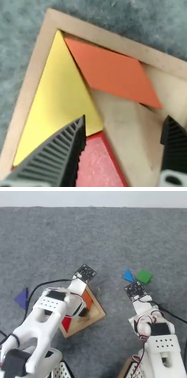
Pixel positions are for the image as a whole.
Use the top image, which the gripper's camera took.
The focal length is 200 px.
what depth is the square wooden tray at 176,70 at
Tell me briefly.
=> 12.0cm.
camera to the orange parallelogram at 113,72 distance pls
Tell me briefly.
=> It's 12.4cm away.
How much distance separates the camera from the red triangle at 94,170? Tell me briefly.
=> 13.9cm, roughly.
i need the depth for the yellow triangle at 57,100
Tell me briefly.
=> 13.1cm or so.
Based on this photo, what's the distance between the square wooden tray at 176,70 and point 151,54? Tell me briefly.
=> 1.9cm
